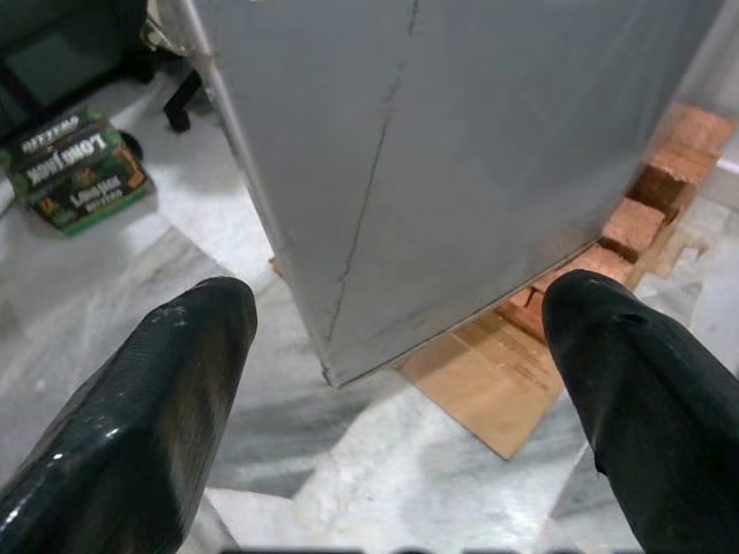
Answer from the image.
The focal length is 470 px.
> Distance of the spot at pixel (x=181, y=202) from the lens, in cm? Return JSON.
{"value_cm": 109.8}
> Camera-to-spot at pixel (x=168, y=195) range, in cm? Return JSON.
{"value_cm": 112.0}
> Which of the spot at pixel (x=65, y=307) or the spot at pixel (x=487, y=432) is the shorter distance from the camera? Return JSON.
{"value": "spot at pixel (x=487, y=432)"}
